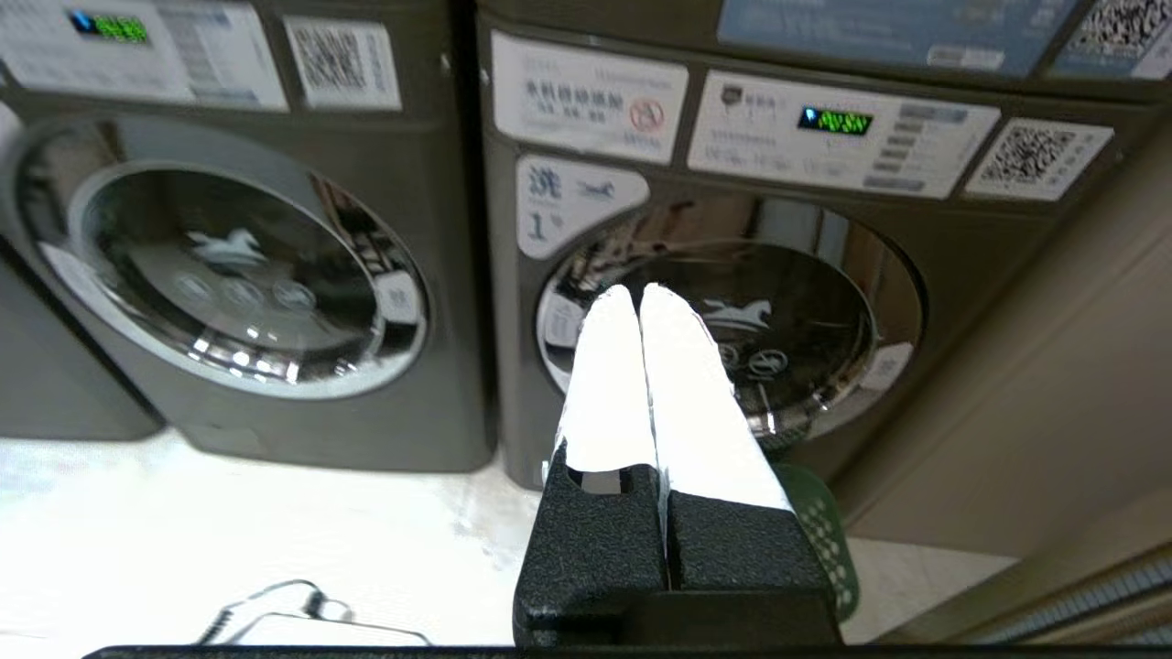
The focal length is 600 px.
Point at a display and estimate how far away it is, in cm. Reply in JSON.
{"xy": [840, 122], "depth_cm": 55.3}
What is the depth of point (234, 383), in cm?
99.7
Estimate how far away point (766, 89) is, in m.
0.537
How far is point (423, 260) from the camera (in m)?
0.798
